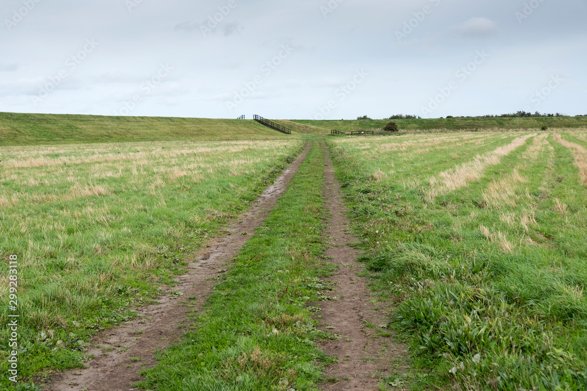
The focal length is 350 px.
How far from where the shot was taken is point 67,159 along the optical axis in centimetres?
2984

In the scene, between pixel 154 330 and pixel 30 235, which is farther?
pixel 30 235

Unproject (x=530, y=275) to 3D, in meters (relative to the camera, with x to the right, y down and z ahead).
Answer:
(4.31, 1.46, 6.36)

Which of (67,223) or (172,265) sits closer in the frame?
(172,265)

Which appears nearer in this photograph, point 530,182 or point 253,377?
point 253,377

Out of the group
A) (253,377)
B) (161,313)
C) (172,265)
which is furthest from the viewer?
(172,265)

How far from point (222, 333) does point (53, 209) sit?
10.6 m

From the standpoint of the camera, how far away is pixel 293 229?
11211 mm

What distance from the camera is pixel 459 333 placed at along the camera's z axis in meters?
4.98

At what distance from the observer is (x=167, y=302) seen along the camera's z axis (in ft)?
23.5

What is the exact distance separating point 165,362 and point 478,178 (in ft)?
56.6

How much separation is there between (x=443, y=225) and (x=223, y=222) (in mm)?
7529

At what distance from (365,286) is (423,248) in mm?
1989

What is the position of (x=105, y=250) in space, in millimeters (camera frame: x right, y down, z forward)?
(-4847, 1411, 9047)

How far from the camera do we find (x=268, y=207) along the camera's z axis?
15062 mm

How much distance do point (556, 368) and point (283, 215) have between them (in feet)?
31.5

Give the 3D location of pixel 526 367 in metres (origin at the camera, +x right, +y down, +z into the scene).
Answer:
(2.82, 2.09, 4.23)

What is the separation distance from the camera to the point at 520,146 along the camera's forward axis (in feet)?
125

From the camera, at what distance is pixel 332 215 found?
1334cm

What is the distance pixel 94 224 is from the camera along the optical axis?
36.0 ft

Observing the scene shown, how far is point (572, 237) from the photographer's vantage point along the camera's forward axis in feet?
27.2

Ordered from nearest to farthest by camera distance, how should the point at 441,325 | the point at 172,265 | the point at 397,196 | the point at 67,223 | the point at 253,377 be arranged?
the point at 253,377, the point at 441,325, the point at 172,265, the point at 67,223, the point at 397,196

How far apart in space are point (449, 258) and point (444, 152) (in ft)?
95.2
